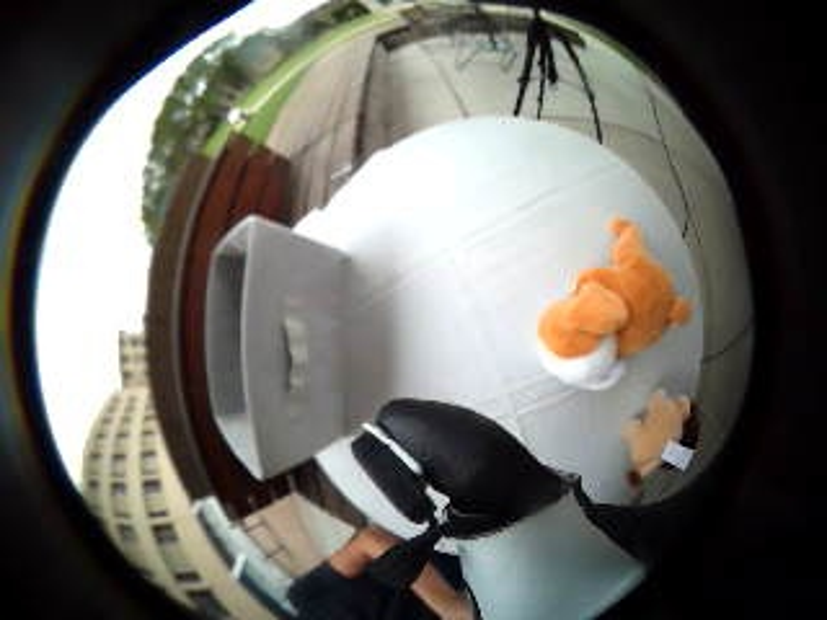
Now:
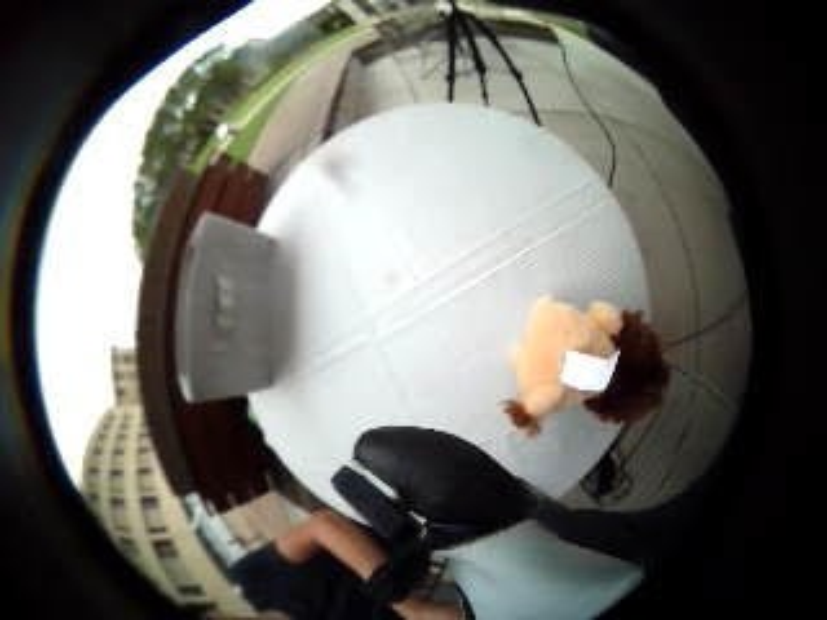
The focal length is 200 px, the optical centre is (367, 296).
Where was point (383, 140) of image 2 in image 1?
[524, 175]
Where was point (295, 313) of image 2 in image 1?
[399, 372]
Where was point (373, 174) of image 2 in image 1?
[519, 219]
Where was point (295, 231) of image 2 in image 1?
[394, 263]
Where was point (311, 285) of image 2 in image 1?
[428, 343]
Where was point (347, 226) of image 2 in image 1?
[487, 281]
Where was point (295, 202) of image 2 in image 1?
[388, 221]
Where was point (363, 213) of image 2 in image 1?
[509, 269]
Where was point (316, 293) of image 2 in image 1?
[436, 355]
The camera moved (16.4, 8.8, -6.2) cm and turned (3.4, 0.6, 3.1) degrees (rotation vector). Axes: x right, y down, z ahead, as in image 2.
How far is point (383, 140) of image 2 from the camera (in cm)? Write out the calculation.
In image 1: (524, 175)
Lens distortion: too large to triangulate
Depth by eye ≈ 26.0 cm
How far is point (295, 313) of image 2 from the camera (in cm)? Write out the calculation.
In image 1: (399, 372)
Lens distortion: small
With the camera's turn undone = (399, 372) rotated by (-3.4, -0.6, -3.1) degrees = (402, 384)
Parallax in x = 402 - 295 = 107 px
Pixels from centre = 402 - 367 = 35 px
Depth = (focal length × move right - pixels from centre × move ahead) / parallax = (200 × 16.4 - 35 × (-6.2)) / 107 = (3280 - (-217)) / 107 = 3497 / 107 = 32.7 cm
